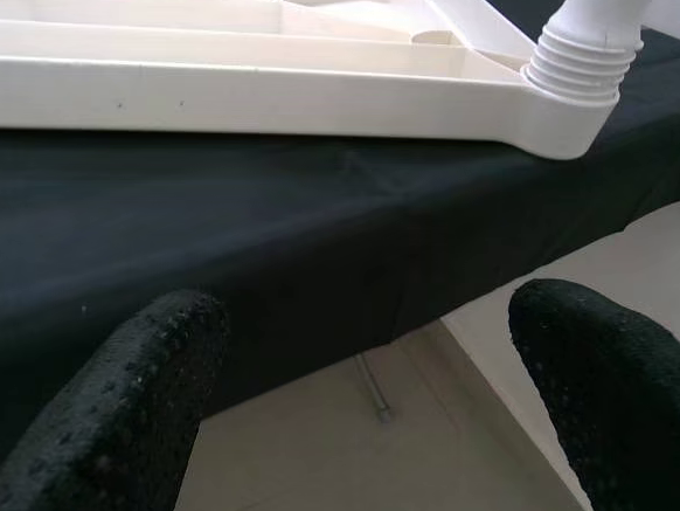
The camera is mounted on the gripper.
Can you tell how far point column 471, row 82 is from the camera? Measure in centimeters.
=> 24.6 cm
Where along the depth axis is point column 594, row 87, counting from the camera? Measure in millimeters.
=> 249 mm
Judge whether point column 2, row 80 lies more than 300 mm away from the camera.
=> No
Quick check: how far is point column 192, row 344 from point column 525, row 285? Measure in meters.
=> 0.067 m
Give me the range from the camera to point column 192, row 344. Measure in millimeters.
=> 80 mm
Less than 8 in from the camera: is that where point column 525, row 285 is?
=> Yes
